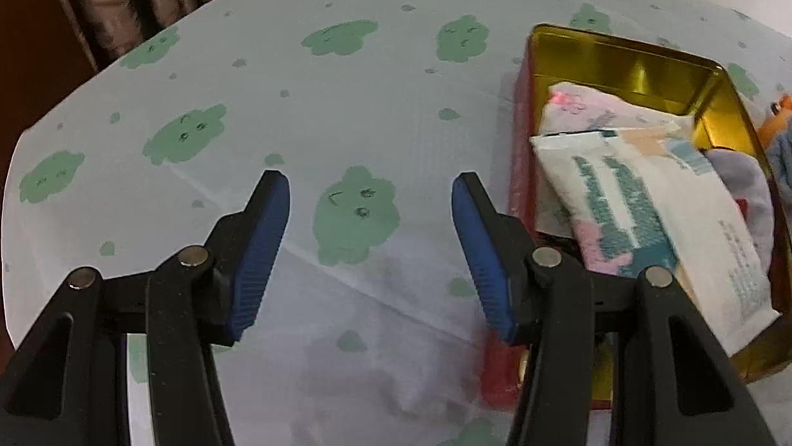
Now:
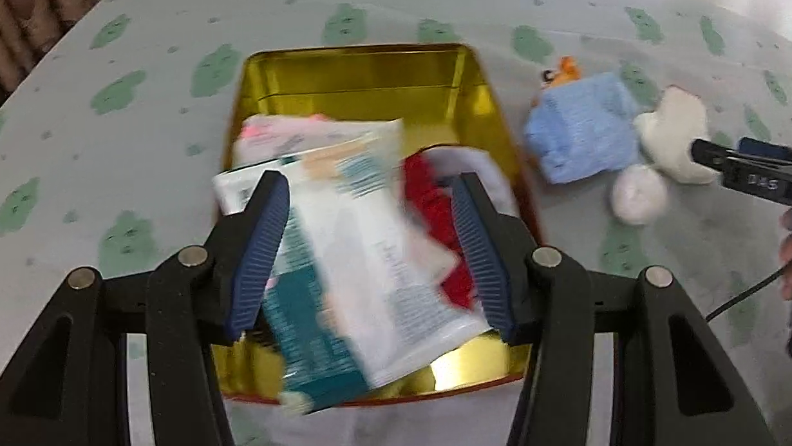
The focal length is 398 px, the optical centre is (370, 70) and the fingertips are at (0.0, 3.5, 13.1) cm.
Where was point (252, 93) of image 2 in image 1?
[536, 63]
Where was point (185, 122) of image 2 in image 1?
[433, 83]
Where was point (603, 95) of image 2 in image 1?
out of view
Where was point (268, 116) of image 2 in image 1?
[577, 86]
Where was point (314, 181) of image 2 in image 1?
[647, 156]
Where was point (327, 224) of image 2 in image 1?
[677, 199]
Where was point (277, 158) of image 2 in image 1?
[598, 130]
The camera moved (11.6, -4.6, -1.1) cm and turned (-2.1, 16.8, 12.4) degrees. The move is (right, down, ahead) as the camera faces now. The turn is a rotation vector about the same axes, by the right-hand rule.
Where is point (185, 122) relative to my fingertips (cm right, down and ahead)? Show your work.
In image 1: (433, 83)
Lens distortion: too large to triangulate
Estimated depth ≈ 30.8 cm
Right of the camera ≈ -15.6 cm
Down from the camera ≈ 4.4 cm
Offset = (right, down, depth) - fingertips = (-15.6, 4.4, 30.8) - (0.0, 3.5, 13.1) = (-15.6, 0.9, 17.7) cm
Would closing now pinch that exact spot? no
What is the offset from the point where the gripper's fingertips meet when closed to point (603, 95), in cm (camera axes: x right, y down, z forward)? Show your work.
In image 1: out of view, so can't triangulate
Estimated depth ≈ 23.2 cm
Right of the camera ≈ 15.6 cm
Down from the camera ≈ 1.7 cm
Offset = (right, down, depth) - fingertips = (15.6, 1.7, 23.2) - (0.0, 3.5, 13.1) = (15.6, -1.8, 10.1) cm
Would closing now pinch that exact spot? no
